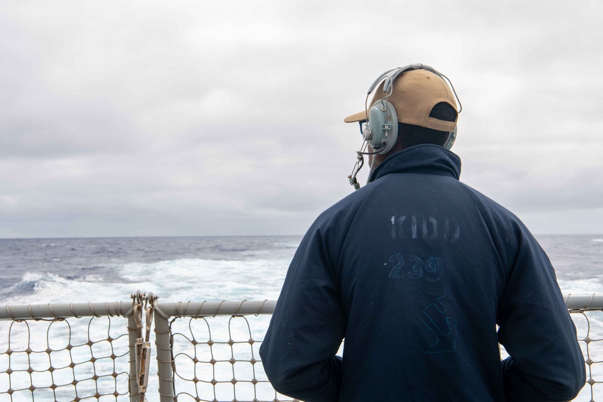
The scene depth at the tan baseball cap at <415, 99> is 1.6 m.
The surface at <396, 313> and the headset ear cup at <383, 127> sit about 0.4 m from each other.
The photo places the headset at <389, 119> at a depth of 1.6 m.
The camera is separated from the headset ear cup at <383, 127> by 1.6 m.
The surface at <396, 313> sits 1.4 m from the camera.
